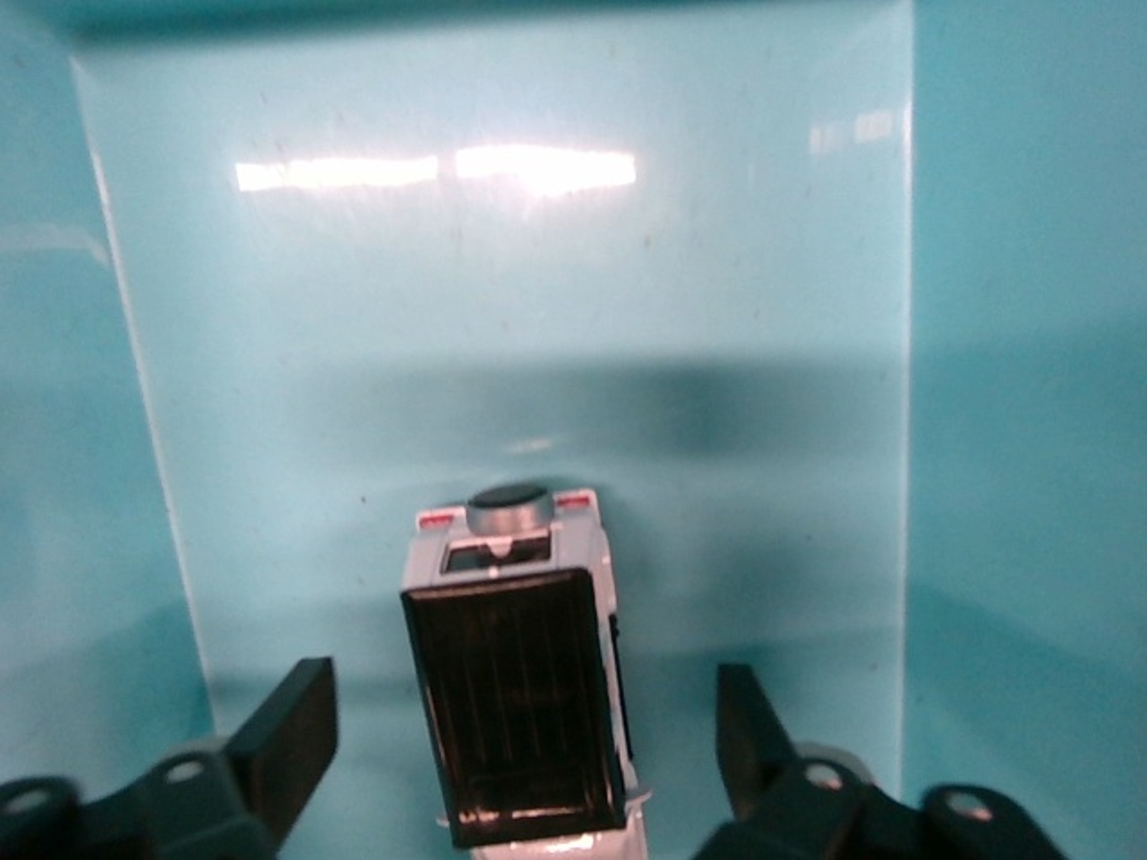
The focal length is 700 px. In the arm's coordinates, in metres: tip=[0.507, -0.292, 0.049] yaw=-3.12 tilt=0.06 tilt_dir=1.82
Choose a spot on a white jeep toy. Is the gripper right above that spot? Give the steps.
White jeep toy: at (517, 699)
Going straight down, the gripper lands at: (532, 685)
Offset right in the image ≈ -0.003 m
Offset up in the image ≈ 0.000 m
Image right, in the arm's axes = (cos(yaw), sin(yaw)) = (cos(-3.12), sin(-3.12)) = (-1.000, -0.022)
Image up, in the arm's axes = (-sin(yaw), cos(yaw)) = (0.022, -1.000)
Move = offset right × image right + offset up × image up = -0.003 × (-1.000, -0.022) + 0.000 × (0.022, -1.000) = (0.003, 0.000) m
Goal = tip + move = (0.507, -0.292) + (0.003, 0.000) = (0.510, -0.292) m
Distance to move = √(0.003² + 0.000²) = 0.003 m
Lined up (within 0.02 m)? 0.003 < 0.02, so yes
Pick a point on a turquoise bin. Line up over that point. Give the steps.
Turquoise bin: at (1004, 450)
Going straight down, the gripper lands at: (532, 685)
Offset right in the image ≈ 0.115 m
Offset up in the image ≈ 0.054 m
Image right, in the arm's axes = (cos(yaw), sin(yaw)) = (cos(-3.12), sin(-3.12)) = (-1.000, -0.022)
Image up, in the arm's axes = (-sin(yaw), cos(yaw)) = (0.022, -1.000)
Move = offset right × image right + offset up × image up = 0.115 × (-1.000, -0.022) + 0.054 × (0.022, -1.000) = (-0.114, -0.057) m
Goal = tip + move = (0.507, -0.292) + (-0.114, -0.057) = (0.393, -0.349) m
Distance to move = √((-0.114)² + (-0.057)²) = 0.127 m
Lined up to begin with (within 0.02 m)? 0.127 ≥ 0.02, so no
